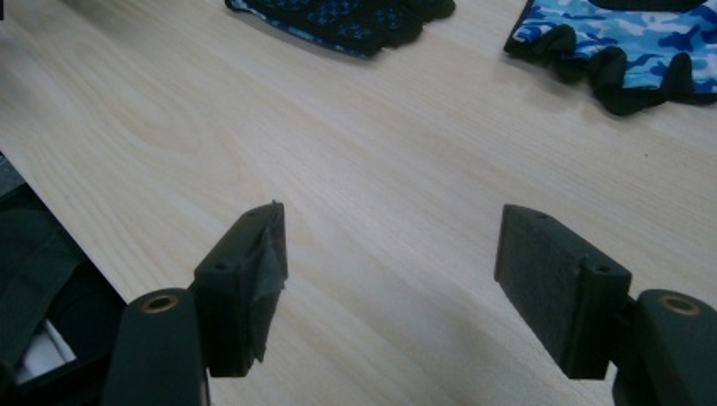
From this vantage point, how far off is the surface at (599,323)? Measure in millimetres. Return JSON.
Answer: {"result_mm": 66}
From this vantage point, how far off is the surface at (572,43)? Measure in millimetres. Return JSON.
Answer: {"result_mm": 171}
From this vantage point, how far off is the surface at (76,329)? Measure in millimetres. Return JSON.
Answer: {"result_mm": 223}
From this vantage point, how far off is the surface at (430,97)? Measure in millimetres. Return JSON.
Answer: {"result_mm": 171}
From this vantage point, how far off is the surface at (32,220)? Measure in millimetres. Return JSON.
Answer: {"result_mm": 263}
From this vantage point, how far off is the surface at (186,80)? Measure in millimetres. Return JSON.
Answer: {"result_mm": 195}
